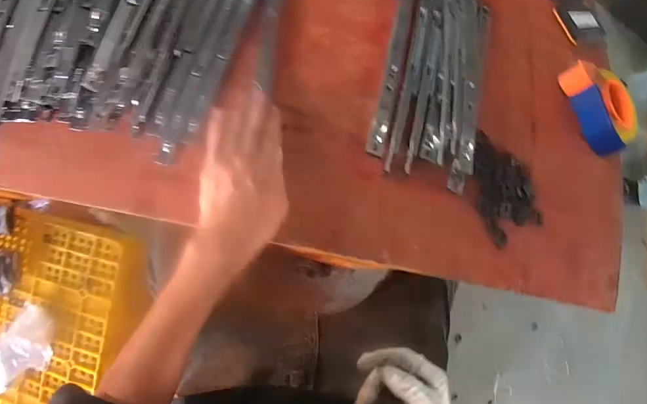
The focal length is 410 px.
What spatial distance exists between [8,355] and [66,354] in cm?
13.2

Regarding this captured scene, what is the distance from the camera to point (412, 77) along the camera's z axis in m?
0.47

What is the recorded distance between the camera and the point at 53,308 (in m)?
0.68

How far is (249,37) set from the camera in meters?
0.44

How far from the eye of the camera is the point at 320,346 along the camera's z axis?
0.55 meters

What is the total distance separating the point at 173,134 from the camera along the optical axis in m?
0.42

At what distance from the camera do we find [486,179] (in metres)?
0.48

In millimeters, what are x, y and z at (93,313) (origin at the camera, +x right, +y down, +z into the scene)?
(-461, 222, 702)

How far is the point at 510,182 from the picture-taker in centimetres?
48.1

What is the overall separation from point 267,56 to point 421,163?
21.4cm

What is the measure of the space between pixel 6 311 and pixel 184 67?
70.4 cm

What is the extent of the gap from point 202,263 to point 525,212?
39.8 cm

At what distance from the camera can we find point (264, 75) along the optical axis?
1.446 feet

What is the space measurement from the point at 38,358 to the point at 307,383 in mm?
570

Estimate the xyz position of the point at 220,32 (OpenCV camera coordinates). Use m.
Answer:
(-0.111, -0.200, 0.434)

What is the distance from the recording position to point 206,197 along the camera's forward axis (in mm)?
383

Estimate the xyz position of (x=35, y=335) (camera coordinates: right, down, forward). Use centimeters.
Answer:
(-60.3, 27.6, 66.5)
